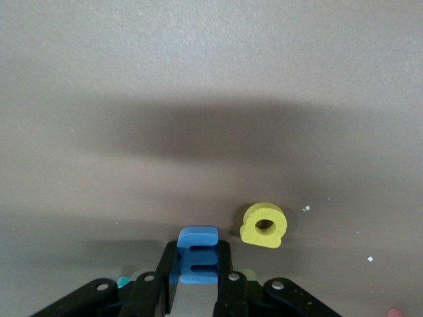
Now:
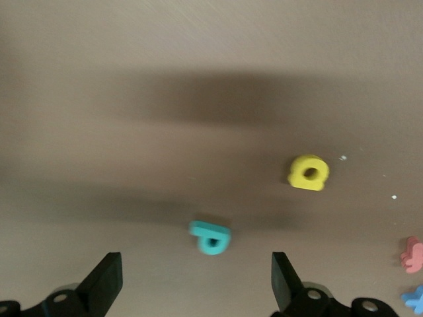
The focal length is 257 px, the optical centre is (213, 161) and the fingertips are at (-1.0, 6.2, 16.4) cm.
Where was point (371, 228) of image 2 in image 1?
[343, 295]
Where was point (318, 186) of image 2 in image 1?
[274, 243]
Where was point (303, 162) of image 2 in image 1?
[257, 212]
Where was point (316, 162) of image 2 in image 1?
[272, 213]
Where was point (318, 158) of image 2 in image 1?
[276, 208]
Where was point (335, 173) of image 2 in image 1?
[295, 226]
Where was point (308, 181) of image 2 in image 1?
[263, 236]
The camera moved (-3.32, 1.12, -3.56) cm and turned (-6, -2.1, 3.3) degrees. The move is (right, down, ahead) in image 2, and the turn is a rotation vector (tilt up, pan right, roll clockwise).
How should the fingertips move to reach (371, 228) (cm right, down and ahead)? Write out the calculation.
Same point in image 1: (343, 295)
Lens distortion: small
Without the rotation = (343, 295) rotated by (6, 2.1, -3.3) degrees = (355, 257)
Disparity in y = 257 − 228 = 29 px
Pixels from centre = 257 − 161 = 96 px
Depth = (focal length × move down − pixels from centre × move ahead) ÷ disparity = (257 × 1.12 − 96 × (-3.56)) ÷ 29 = (287.84 − (-341.76)) ÷ 29 = 629.6 ÷ 29 = 21.7 cm
Right of the camera ≈ 13.5 cm
Down from the camera ≈ 5.7 cm
From the fingertips = (right, down, depth) − fingertips = (13.5, 5.7, 21.7) − (-1.0, 6.2, 16.4) = (14.5, -0.5, 5.3) cm
Between the fingers? no
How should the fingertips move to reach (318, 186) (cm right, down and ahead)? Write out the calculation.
Same point in image 1: (274, 243)
Lens distortion: small
Without the rotation = (274, 243) rotated by (6, 2.1, -3.3) degrees = (286, 211)
Disparity in x = 286 − 318 = -32 px
Pixels from centre = 286 − 213 = 73 px
Depth = (focal length × move right − pixels from centre × move ahead) ÷ disparity = (257 × (-3.32) − 73 × (-3.56)) ÷ (-32) = (-853.24 − (-259.88)) ÷ (-32) = -593.36 ÷ (-32) = 18.5 cm
Right of the camera = (x − centre x) × depth ÷ focal length = (318 − 213) × 18.5 ÷ 257 = 7.6 cm
Down from the camera = (y − centre y) × depth ÷ focal length = (186 − 161) × 18.5 ÷ 257 = 1.8 cm
From the fingertips = (right, down, depth) − fingertips = (7.6, 1.8, 18.5) − (-1.0, 6.2, 16.4) = (8.6, -4.4, 2.1) cm
Between the fingers? no
